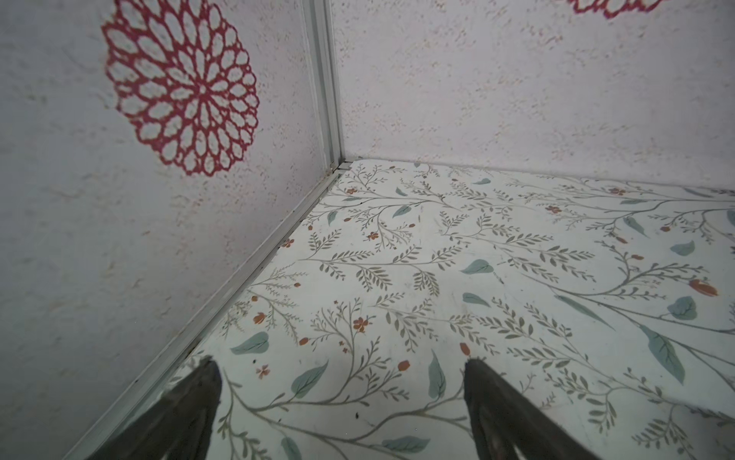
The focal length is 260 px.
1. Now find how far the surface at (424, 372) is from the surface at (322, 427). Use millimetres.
81
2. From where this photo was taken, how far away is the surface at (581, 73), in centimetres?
33.6
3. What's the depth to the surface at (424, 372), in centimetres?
19.3
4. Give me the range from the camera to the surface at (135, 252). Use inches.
9.8
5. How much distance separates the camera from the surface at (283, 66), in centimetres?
39.0
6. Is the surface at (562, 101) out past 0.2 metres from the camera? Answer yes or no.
yes
